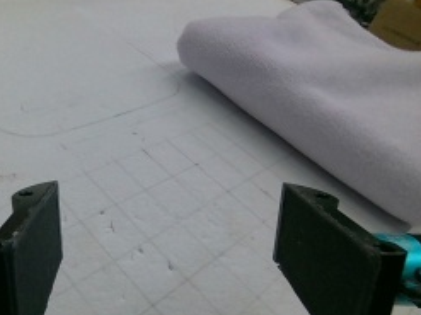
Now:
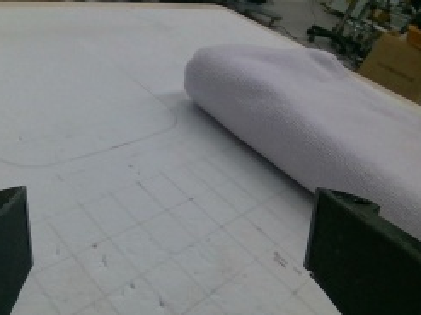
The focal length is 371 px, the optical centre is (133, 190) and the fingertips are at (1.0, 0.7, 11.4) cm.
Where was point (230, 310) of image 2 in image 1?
[239, 271]
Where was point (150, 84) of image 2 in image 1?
[151, 51]
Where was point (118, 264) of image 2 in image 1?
[126, 230]
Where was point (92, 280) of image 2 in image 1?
[101, 245]
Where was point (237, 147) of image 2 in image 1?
[240, 113]
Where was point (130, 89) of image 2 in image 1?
[130, 56]
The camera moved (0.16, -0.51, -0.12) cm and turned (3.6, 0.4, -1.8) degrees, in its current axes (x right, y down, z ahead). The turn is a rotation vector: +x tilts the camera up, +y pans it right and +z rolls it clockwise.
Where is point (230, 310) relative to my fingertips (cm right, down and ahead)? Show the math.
In image 1: (239, 271)
Lens distortion: small, but the point shifts too little to triangulate reliably
Estimated depth ≈ 16.1 cm
Right of the camera = (x − centre x) × depth / focal length = (230 − 133) × 16.1 / 371 = 4.2 cm
Down from the camera = (y − centre y) × depth / focal length = (310 − 190) × 16.1 / 371 = 5.2 cm
From the fingertips = (right, down, depth) − fingertips = (4.2, 5.2, 16.1) − (1.0, 0.7, 11.4) = (3.2, 4.5, 4.7) cm
Between the fingers? no
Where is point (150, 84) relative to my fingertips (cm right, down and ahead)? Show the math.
In image 1: (151, 51)
Lens distortion: small
With the camera's turn undone = (151, 51) rotated by (-3.6, -0.4, 1.8) degrees = (152, 78)
Shift in y = 78 − 84 = -6 px, too small to triangulate
Estimated depth ≈ 31.1 cm
Right of the camera = (x − centre x) × depth / focal length = (150 − 133) × 31.1 / 371 = 1.4 cm
Down from the camera = (y − centre y) × depth / focal length = (84 − 190) × 31.1 / 371 = -8.9 cm
From the fingertips = (right, down, depth) − fingertips = (1.4, -8.9, 31.1) − (1.0, 0.7, 11.4) = (0.4, -9.6, 19.7) cm
Between the fingers? no
